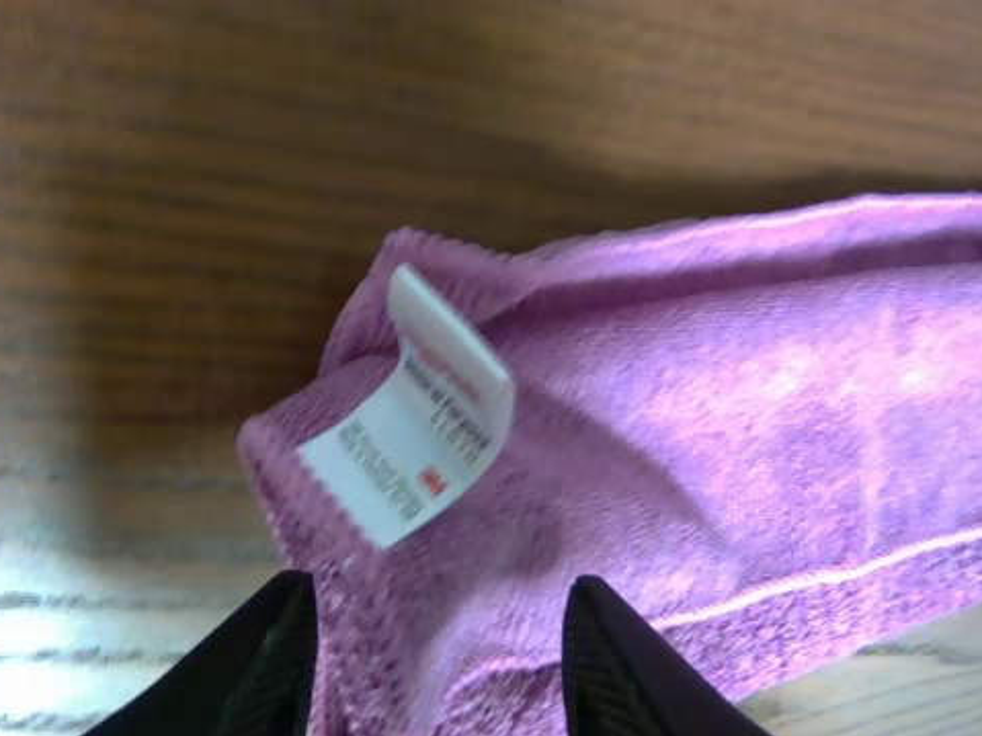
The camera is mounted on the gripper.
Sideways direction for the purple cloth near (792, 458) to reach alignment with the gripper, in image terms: left.
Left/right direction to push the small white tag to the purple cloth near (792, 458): right.
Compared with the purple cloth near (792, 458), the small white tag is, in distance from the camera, closer.
